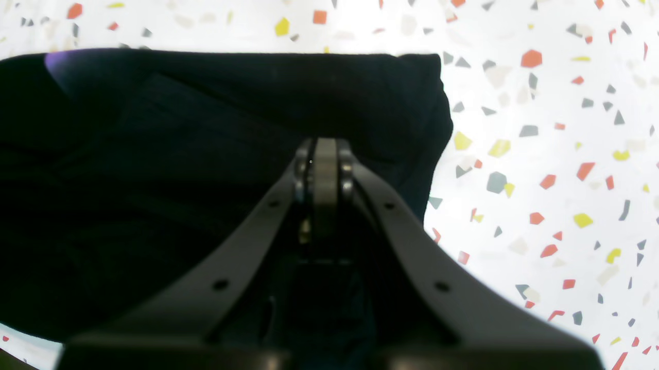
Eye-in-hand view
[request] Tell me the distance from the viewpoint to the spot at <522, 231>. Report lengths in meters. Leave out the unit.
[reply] 0.188
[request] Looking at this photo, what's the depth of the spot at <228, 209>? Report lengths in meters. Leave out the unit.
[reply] 0.177
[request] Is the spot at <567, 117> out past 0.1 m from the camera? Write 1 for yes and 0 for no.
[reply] 1
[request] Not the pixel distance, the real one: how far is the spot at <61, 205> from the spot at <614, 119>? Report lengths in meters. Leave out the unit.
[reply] 0.359
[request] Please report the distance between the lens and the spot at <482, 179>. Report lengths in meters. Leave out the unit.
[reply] 0.187
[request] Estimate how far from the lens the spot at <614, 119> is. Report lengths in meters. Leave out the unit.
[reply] 0.182
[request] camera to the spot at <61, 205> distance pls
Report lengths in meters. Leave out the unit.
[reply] 0.175
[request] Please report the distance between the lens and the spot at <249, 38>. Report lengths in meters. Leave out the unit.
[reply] 0.186
